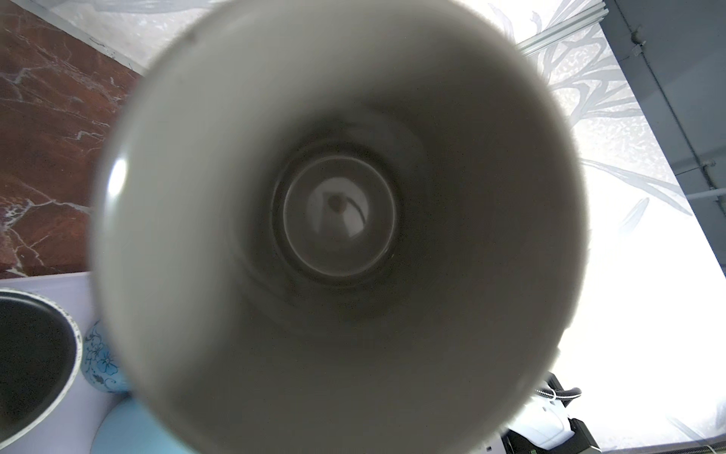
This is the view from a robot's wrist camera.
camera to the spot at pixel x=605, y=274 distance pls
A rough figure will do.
About 67 cm.
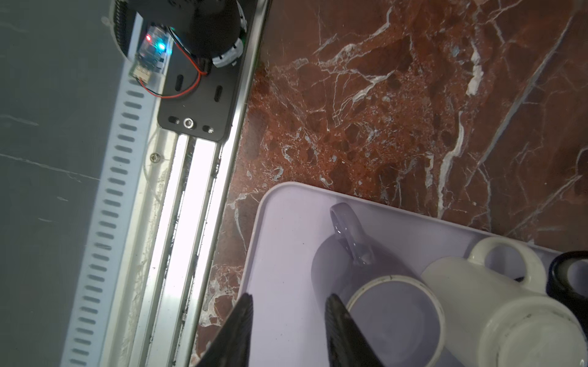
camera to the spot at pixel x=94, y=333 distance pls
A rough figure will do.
About 22 cm.
